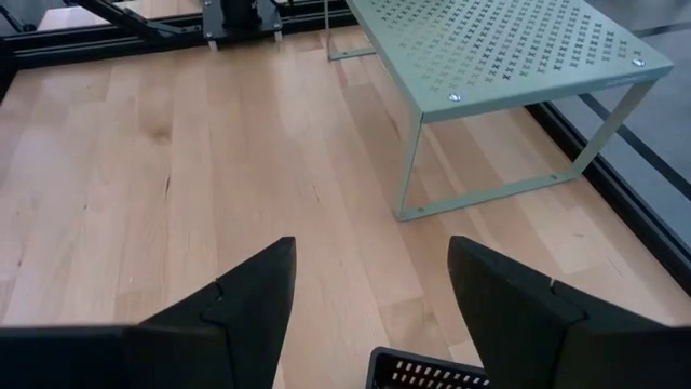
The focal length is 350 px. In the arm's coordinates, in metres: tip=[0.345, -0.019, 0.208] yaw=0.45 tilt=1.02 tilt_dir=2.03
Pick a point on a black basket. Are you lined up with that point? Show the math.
Black basket: pixel (402, 369)
Where the gripper would land, going straight down: (363, 369)
Error right in the picture ~ 0.029 m
Error up in the picture ~ 0.004 m
Picture right, in the arm's axes = (cos(yaw), sin(yaw)) = (cos(0.45), sin(0.45)) = (0.900, 0.435)
Picture up, in the arm's axes = (-sin(yaw), cos(yaw)) = (-0.435, 0.900)
Move = error right * picture right + error up * picture up = 0.029 * (0.900, 0.435) + 0.004 * (-0.435, 0.900) = (0.024, 0.016) m
Goal = tip + move = (0.345, -0.019) + (0.024, 0.016) = (0.369, -0.003) m
Length of the move = sqrt(0.024**2 + 0.016**2) = 0.029 m
Lined up (within 0.02 m)? 0.029 >= 0.02, so no
